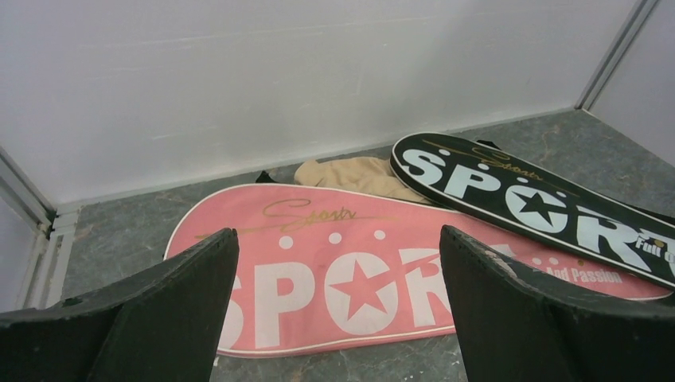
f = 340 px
Estimate how far from the lens the spot at pixel (98, 150) is. Tell me briefly. -> Depth: 21.3 in.
Estimate how far from the lens the spot at pixel (650, 259) is. Tell me briefly. -> Depth: 18.0 in.
Estimate how far from the lens the spot at pixel (548, 95) is. Tell me briefly. -> Depth: 32.4 in.
Estimate how far from the lens the spot at pixel (84, 157) is. Tell me briefly. -> Depth: 21.2 in.
